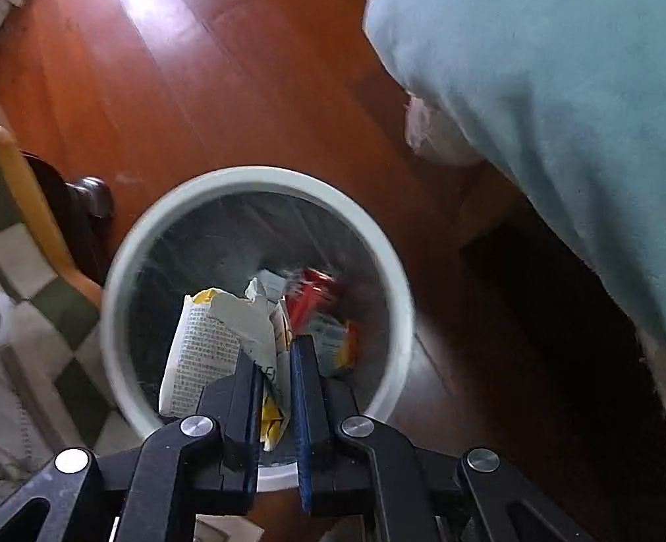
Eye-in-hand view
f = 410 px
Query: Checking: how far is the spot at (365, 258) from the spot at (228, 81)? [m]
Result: about 0.488 m
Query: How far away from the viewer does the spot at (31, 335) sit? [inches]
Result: about 11.6 in
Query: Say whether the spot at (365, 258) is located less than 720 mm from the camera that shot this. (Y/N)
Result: Y
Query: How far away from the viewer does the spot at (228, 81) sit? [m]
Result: about 0.627 m
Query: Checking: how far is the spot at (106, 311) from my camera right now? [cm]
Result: about 30.0 cm
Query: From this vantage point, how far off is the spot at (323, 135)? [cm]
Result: about 59.4 cm
